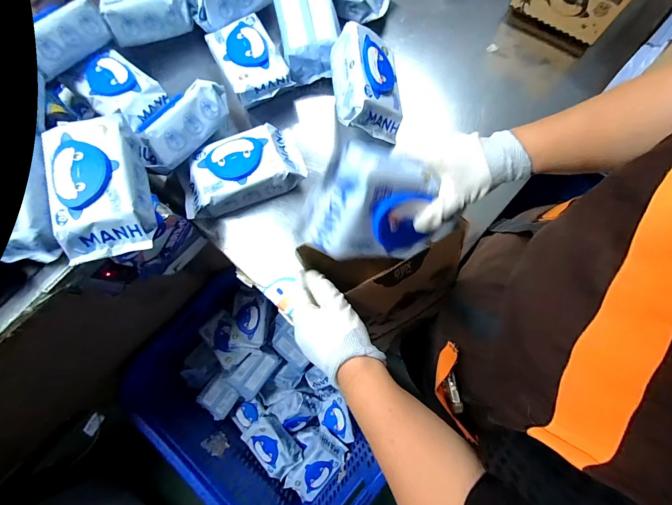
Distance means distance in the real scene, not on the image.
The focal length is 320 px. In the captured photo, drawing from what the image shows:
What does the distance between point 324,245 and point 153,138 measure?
1.155ft

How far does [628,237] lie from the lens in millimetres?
205

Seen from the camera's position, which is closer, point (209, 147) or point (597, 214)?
point (597, 214)

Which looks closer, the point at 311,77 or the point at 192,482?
the point at 311,77

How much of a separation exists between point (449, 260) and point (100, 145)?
1.663 feet

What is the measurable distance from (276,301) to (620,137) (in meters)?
0.498

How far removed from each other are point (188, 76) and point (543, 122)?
72.6 centimetres

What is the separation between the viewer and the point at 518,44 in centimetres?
71.3

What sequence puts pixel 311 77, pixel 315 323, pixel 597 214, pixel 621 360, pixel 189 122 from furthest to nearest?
pixel 311 77
pixel 189 122
pixel 315 323
pixel 597 214
pixel 621 360

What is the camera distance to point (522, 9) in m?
0.648

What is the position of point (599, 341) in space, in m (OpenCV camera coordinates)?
(0.154, 0.052, 0.184)

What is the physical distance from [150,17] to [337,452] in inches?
48.30

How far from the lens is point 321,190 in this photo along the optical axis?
13.02 inches

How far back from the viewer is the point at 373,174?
30.8cm

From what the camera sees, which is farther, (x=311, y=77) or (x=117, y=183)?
(x=311, y=77)

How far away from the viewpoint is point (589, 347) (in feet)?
0.613

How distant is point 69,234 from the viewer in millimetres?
421

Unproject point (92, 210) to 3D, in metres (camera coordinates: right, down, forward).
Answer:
(-0.325, -0.056, 0.422)

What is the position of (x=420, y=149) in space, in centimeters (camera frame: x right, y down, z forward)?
(9.6, -11.6, 35.7)

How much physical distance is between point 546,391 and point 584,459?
4.2cm

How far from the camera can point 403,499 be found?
0.267 metres

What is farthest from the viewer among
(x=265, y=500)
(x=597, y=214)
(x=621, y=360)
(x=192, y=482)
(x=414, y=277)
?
(x=265, y=500)

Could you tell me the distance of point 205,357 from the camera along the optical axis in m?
1.062
